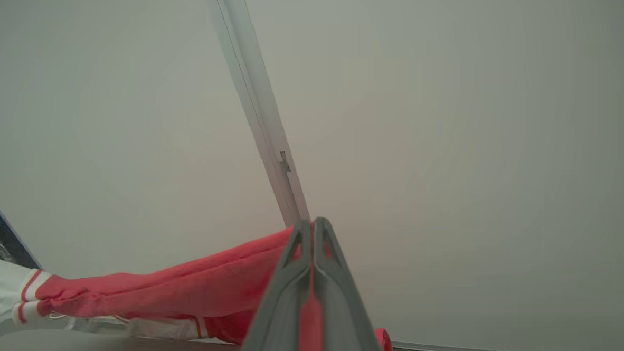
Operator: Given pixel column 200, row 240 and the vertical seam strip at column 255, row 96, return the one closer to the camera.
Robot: Pretty sure it's the vertical seam strip at column 255, row 96.
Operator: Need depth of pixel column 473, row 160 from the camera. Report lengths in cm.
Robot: Estimated at 34.4 cm.
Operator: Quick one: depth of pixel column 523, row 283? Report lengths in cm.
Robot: Estimated at 36.6 cm.
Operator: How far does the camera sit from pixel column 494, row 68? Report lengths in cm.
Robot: 30.9 cm.
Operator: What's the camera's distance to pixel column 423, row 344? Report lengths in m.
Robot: It's about 0.464 m away.
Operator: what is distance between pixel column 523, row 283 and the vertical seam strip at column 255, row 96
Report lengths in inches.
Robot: It's about 19.6 in.
